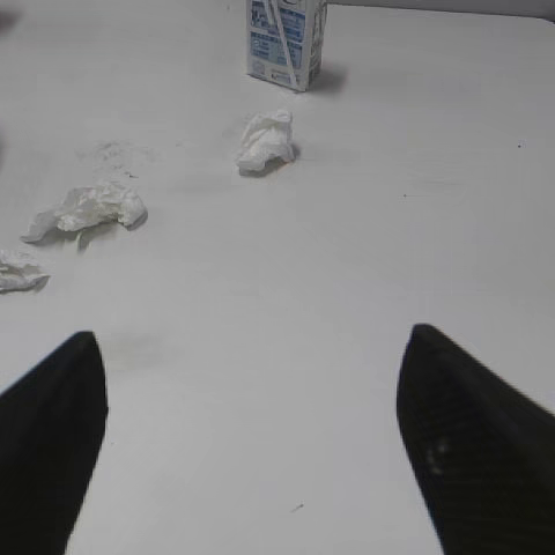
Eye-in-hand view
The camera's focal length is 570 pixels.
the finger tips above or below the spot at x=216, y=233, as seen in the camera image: below
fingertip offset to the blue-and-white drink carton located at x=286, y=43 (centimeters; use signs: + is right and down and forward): 3, -4, 41
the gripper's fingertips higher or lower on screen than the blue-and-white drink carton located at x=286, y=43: lower
